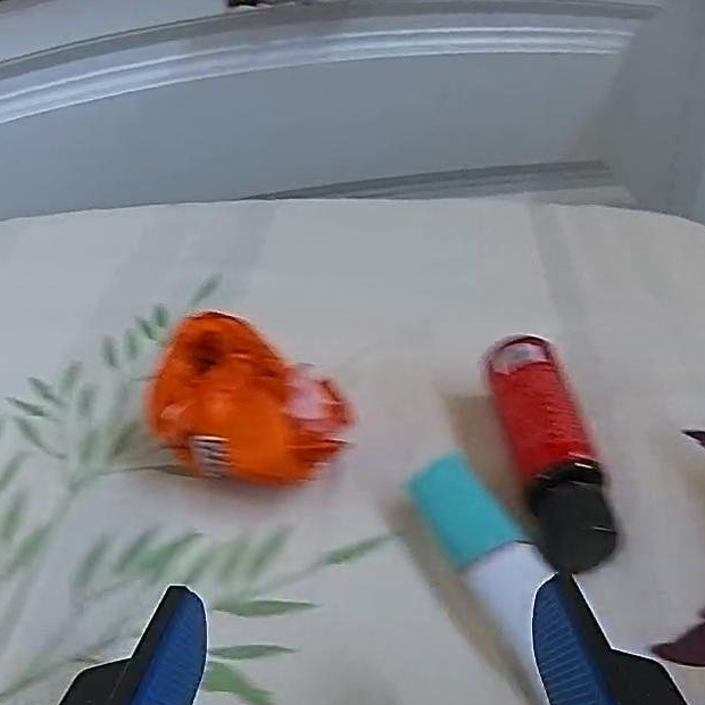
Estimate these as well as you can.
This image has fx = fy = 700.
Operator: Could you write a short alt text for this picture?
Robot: A robot gripper reaches over a leaf-patterned surface holding a crumpled wrapper and two cylindrical containers.
Operator: width of the red bottle @ (547, 436)? Measure in m. Return JSON.
Robot: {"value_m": 0.023}
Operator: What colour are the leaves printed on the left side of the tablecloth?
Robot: The leaves on the left are green.
Operator: How much distance separates the camera from the orange wrapper @ (246, 413)? Measure in m. Return JSON.
Robot: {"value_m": 0.175}
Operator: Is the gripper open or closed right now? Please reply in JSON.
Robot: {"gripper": "open"}
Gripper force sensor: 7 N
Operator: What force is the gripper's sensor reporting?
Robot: 7 N
